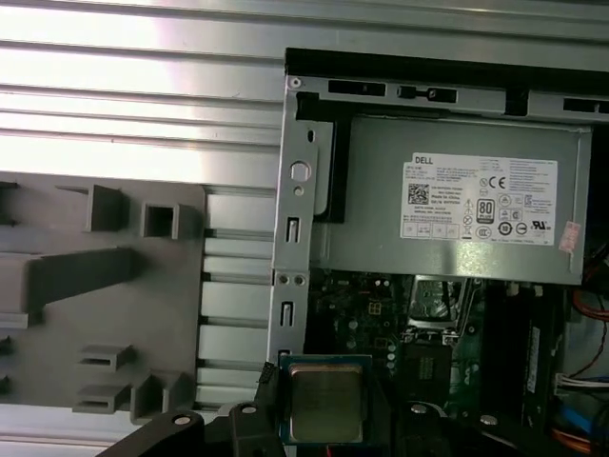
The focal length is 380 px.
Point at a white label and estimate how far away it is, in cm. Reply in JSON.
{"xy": [458, 197], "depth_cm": 18.6}
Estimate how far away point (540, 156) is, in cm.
18.6
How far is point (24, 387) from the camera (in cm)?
33.5
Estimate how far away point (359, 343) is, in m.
0.33
